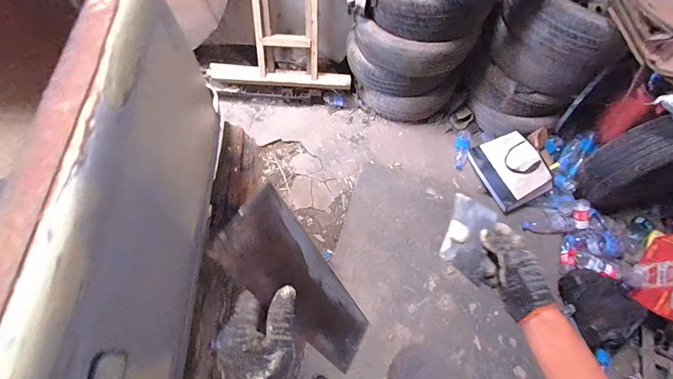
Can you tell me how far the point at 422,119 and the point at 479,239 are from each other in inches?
53.83

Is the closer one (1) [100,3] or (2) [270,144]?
(1) [100,3]

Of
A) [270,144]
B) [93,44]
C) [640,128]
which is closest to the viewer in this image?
[93,44]

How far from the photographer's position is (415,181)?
1.65 metres

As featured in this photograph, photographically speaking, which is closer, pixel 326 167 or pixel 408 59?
pixel 408 59

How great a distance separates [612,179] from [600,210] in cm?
16.1

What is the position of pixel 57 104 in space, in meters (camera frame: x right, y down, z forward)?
(-0.340, -0.103, 0.409)

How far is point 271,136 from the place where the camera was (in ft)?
5.74

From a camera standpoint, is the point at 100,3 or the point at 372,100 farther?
the point at 372,100

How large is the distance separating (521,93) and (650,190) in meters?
0.61

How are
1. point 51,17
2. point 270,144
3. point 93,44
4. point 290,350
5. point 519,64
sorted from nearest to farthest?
point 290,350
point 93,44
point 51,17
point 519,64
point 270,144

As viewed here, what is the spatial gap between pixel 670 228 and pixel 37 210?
1831mm

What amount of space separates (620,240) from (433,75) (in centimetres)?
103.4

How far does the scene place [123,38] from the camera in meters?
0.47

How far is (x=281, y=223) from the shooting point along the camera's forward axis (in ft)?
1.12

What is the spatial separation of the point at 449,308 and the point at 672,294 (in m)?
0.67

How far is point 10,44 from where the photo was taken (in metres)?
0.76

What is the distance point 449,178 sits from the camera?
1638 millimetres

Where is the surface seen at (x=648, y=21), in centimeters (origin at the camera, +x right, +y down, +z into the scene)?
(97.5, -52.4, 104.9)

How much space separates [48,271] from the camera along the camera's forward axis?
0.34 metres

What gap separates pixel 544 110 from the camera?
154.1 centimetres

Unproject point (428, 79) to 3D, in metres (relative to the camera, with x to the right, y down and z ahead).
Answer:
(0.452, -0.541, 1.653)

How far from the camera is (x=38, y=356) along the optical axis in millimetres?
317
